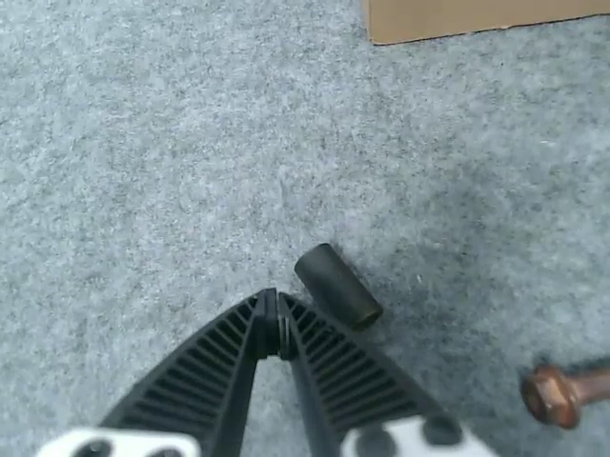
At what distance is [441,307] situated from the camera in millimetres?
167

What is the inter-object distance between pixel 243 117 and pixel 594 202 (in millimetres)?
161

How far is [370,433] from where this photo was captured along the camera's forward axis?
0.239 feet

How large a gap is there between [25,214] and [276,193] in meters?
0.12

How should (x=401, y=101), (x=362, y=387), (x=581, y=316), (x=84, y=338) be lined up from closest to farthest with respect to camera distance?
(x=362, y=387), (x=581, y=316), (x=84, y=338), (x=401, y=101)

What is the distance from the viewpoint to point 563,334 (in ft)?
0.52

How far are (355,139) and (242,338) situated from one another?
0.409 ft

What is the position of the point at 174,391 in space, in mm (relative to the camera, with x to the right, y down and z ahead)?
(-27, 34, 91)

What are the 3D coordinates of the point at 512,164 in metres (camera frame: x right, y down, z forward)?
(0.091, -0.028, 0.187)

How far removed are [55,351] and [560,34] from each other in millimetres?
275

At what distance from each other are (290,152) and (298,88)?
0.04m

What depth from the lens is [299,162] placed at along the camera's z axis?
20.2 centimetres

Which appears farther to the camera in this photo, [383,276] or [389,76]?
[389,76]

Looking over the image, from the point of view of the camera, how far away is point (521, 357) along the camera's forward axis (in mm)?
156

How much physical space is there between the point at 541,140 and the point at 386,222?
7.8cm

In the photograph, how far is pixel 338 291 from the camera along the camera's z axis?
0.16 m

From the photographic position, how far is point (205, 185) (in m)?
0.20

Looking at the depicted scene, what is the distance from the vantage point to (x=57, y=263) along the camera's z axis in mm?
198

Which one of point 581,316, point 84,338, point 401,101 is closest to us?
point 581,316

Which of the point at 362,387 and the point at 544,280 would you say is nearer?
the point at 362,387

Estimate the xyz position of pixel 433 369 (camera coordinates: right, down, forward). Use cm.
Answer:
(4.8, 5.2, 15.8)

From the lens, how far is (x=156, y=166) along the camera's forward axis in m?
0.21
